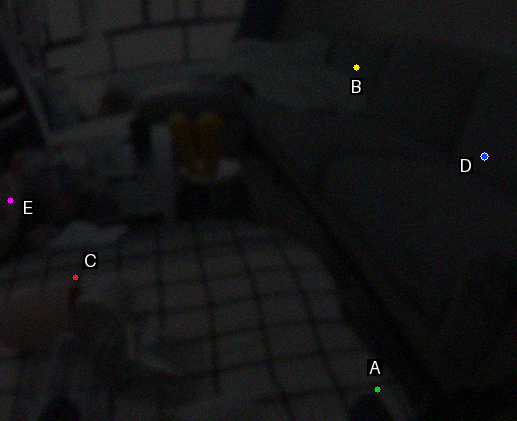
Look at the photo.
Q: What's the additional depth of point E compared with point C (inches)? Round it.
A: 9 in.
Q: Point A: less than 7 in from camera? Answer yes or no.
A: No.
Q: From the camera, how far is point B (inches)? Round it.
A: 85 in.
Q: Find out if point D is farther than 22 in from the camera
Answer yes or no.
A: Yes.
